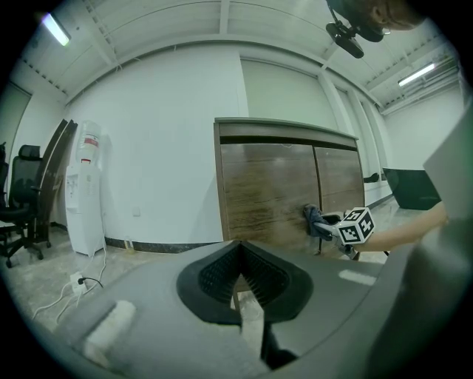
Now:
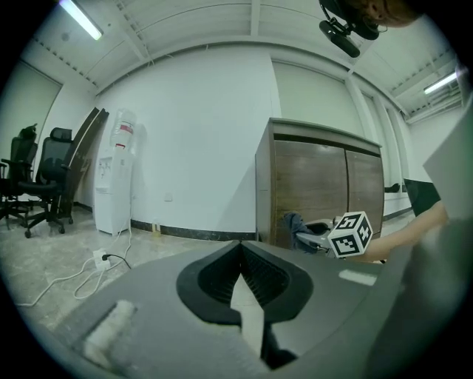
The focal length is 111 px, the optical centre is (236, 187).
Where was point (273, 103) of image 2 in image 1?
[239, 102]
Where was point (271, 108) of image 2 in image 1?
[238, 108]
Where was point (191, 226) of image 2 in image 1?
[162, 240]
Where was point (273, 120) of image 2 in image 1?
[221, 120]
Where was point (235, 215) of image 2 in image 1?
[206, 225]
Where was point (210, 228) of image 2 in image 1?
[182, 241]
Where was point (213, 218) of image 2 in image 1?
[184, 231]
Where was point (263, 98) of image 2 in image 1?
[229, 98]
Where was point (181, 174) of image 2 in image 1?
[146, 186]
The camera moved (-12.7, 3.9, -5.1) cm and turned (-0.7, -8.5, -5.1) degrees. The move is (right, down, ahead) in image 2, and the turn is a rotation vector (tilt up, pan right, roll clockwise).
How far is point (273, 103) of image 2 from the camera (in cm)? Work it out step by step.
Same point in image 1: (239, 102)
Lens distortion: too large to triangulate
Depth by eye: about 93.7 cm
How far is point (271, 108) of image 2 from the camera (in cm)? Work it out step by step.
Same point in image 1: (238, 108)
Lens distortion: too large to triangulate
Depth by eye: about 93.5 cm
